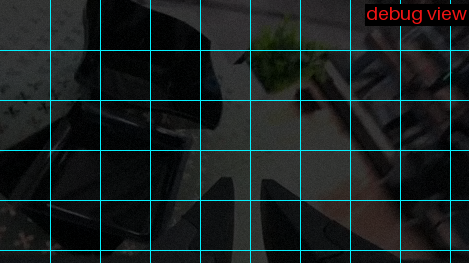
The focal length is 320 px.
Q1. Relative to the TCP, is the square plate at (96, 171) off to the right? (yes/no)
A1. No.

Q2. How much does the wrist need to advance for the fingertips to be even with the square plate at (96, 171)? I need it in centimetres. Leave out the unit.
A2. 4.4

